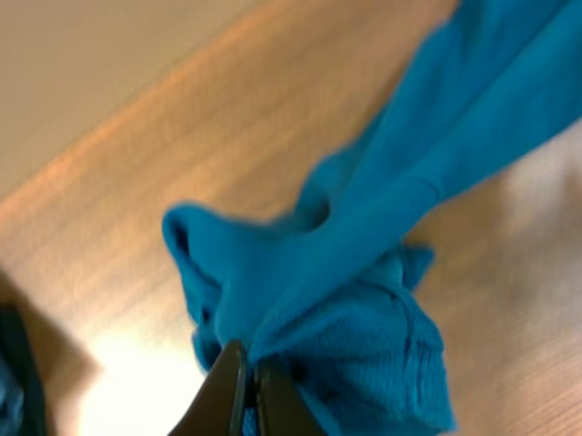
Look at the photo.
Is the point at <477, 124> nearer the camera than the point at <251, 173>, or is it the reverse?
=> The point at <477, 124>.
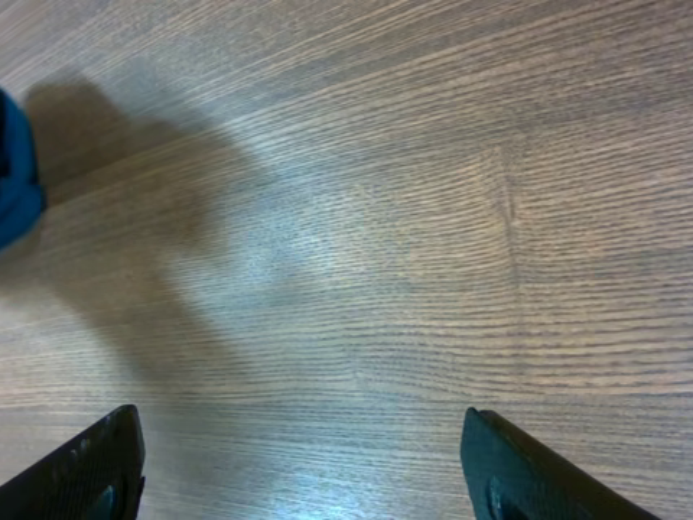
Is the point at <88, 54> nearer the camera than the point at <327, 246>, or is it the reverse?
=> The point at <327, 246>.
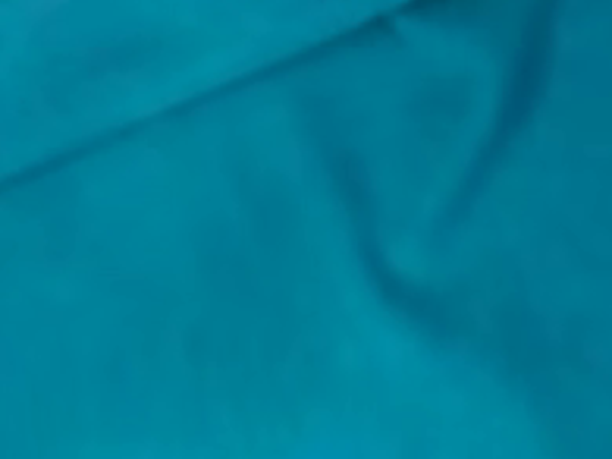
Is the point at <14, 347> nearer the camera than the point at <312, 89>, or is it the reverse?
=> The point at <312, 89>.
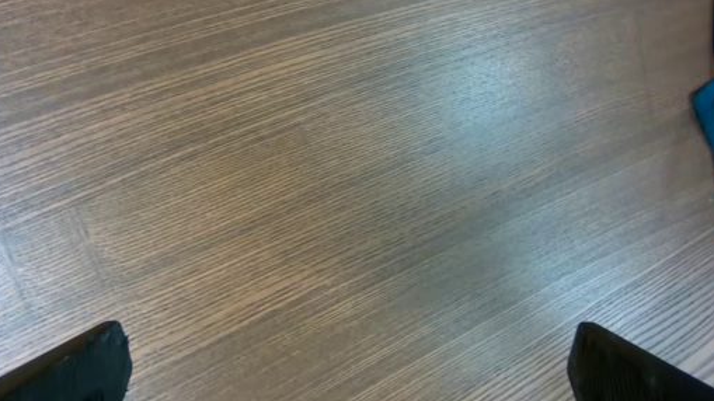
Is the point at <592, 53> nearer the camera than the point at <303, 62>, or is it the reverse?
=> The point at <303, 62>.
